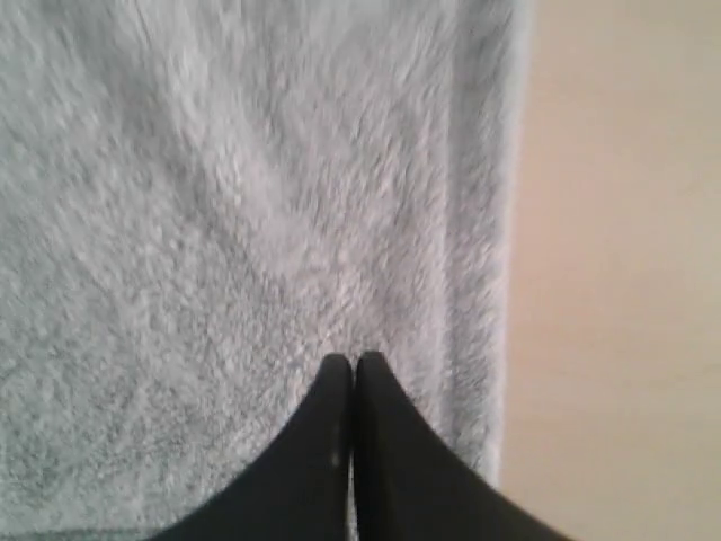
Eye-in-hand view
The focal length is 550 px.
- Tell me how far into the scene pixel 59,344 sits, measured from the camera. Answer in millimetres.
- about 173 mm
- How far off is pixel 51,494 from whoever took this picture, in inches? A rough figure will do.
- about 7 in
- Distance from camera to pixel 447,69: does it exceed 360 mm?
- nope
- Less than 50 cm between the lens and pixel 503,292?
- yep
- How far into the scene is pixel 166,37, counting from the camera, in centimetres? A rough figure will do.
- about 17 cm
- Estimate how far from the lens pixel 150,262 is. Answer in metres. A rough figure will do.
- about 0.18 m
